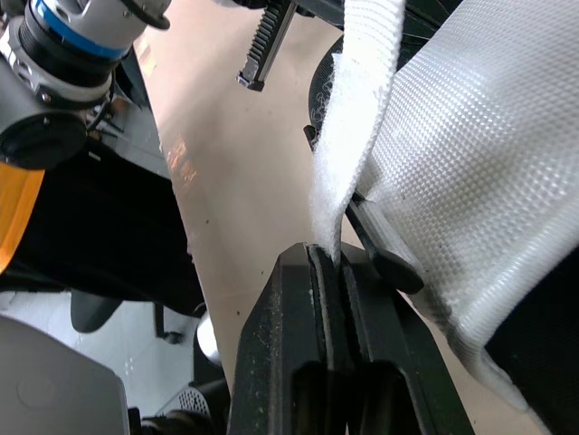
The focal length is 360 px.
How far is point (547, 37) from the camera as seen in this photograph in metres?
0.073

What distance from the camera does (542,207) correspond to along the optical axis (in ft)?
0.202

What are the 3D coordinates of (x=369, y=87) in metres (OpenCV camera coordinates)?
(0.014, -0.024, 0.063)

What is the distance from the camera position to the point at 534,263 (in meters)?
0.061

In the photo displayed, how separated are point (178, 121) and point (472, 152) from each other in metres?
0.286

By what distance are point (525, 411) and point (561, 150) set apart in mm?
56

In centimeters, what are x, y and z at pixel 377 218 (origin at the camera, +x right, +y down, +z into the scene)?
(2.0, -0.1, 8.1)

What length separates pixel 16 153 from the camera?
24.9 centimetres

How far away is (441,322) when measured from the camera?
0.072 m

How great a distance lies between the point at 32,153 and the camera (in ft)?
0.846

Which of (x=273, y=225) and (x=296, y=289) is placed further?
(x=273, y=225)

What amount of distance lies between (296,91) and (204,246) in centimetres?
11.0

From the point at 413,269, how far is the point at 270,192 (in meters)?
0.134

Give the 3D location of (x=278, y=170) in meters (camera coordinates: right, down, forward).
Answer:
(-0.007, -0.028, 0.198)

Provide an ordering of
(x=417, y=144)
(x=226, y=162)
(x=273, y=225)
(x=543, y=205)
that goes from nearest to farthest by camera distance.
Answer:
(x=543, y=205), (x=417, y=144), (x=273, y=225), (x=226, y=162)

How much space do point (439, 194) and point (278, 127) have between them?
0.486 feet

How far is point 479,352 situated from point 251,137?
0.188 meters

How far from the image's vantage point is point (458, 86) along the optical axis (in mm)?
84

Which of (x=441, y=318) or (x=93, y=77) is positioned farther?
(x=93, y=77)

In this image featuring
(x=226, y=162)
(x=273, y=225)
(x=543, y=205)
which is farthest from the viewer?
(x=226, y=162)

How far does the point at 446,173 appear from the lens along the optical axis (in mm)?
78

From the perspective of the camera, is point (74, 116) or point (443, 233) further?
point (74, 116)

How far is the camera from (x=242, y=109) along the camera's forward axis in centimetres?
24.9
